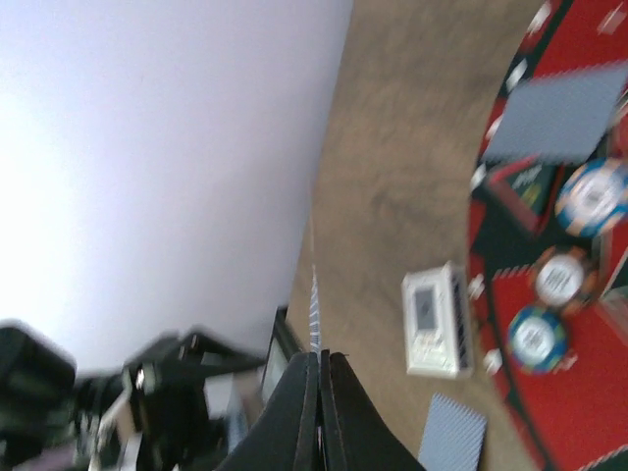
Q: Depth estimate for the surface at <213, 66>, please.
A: 61.4 centimetres.
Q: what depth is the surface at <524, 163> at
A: I'd estimate 28.2 centimetres.
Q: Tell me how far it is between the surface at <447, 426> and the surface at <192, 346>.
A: Approximately 22.8 centimetres.
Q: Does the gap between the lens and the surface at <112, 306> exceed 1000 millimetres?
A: No
